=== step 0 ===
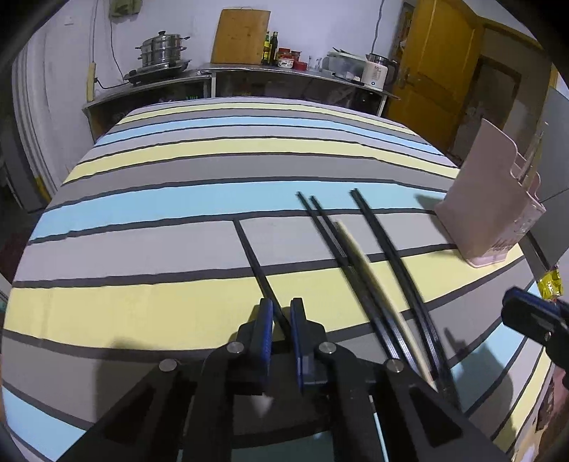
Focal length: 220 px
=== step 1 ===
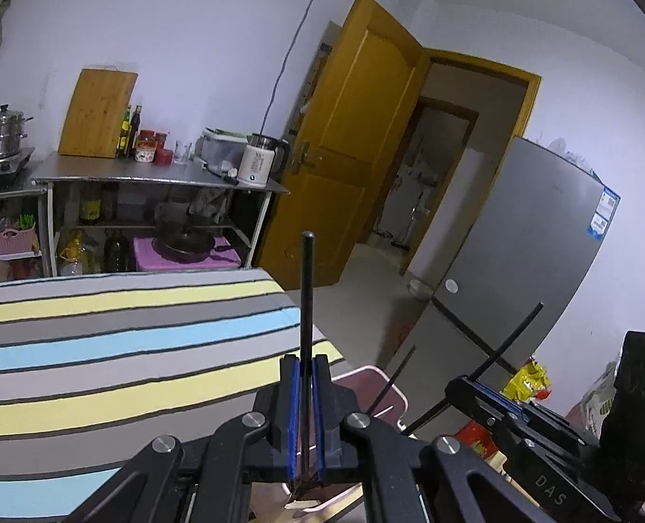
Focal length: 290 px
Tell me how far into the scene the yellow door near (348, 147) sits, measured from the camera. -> roughly 163.3 cm
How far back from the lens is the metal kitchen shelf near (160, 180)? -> roughly 97.4 cm
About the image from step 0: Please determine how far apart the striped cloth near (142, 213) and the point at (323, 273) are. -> roughly 15.8 cm
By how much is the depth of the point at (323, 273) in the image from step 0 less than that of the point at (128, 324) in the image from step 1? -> 22.5 cm
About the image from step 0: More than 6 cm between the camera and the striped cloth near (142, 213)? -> yes
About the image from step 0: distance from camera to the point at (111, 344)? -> roughly 8.9 cm
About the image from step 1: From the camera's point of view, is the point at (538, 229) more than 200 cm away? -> no
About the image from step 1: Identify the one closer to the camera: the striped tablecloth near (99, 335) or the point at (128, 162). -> the striped tablecloth near (99, 335)
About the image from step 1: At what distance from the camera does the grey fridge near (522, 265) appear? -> roughly 88.4 cm
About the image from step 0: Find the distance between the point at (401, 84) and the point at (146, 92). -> roughly 157.7 cm
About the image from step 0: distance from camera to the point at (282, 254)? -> roughly 15.5 cm
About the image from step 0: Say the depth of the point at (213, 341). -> roughly 10.7 cm
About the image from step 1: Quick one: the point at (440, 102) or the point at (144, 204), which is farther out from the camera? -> the point at (440, 102)
